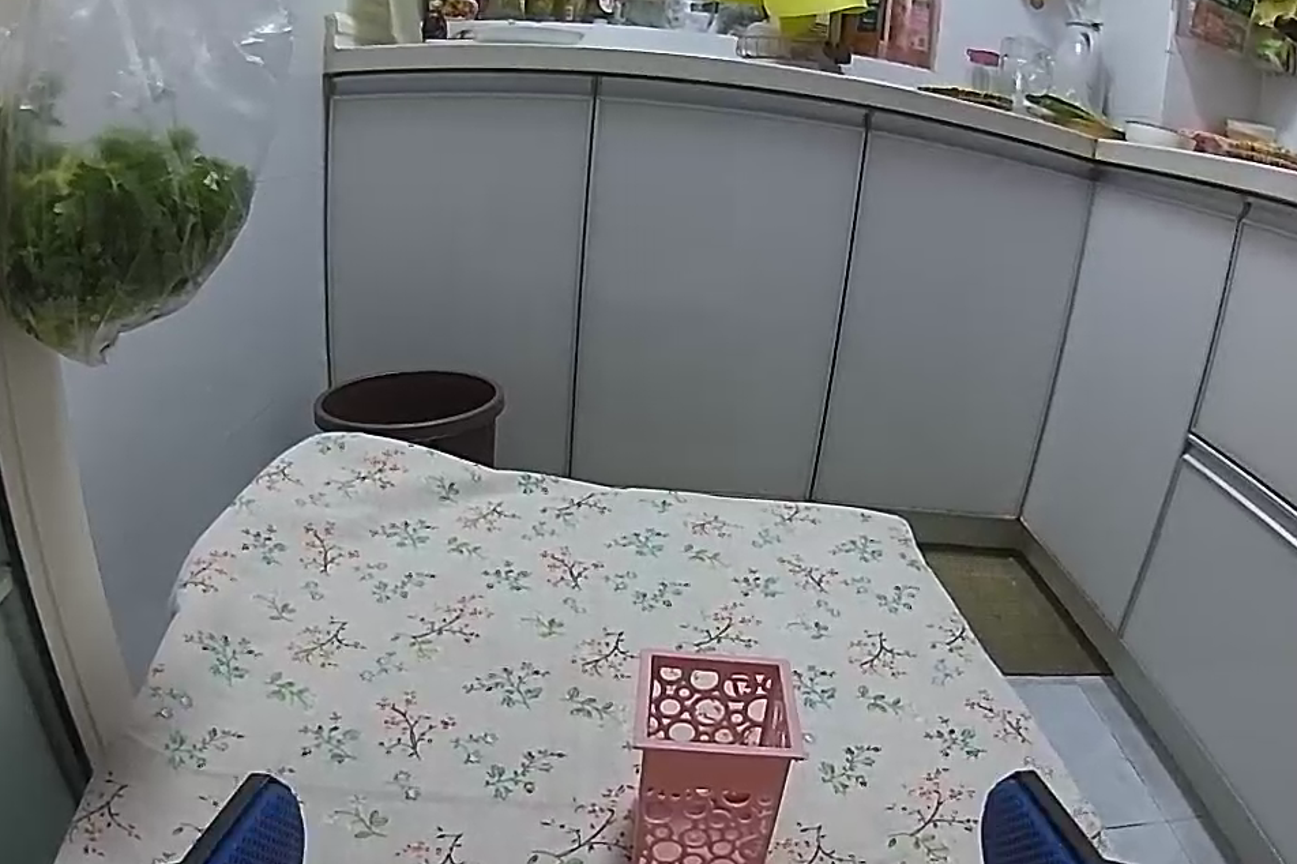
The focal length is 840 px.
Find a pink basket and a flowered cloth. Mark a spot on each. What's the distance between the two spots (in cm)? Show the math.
Pink basket: at (696, 814), depth ≈ 38.7 cm
Flowered cloth: at (416, 635), depth ≈ 57.4 cm
Gap in the image plane ≈ 19.8 cm
Depth gap = 57.4 - 38.7 = 18.7 cm
Distance = sqrt(gap in the image plane^2 + depth gap^2) = sqrt(19.8^2 + 18.7^2) = 27.2 cm
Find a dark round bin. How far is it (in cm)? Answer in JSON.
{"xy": [386, 401], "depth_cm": 115.3}
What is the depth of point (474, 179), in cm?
111.5
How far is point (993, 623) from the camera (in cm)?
125.7
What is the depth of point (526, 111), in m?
1.070
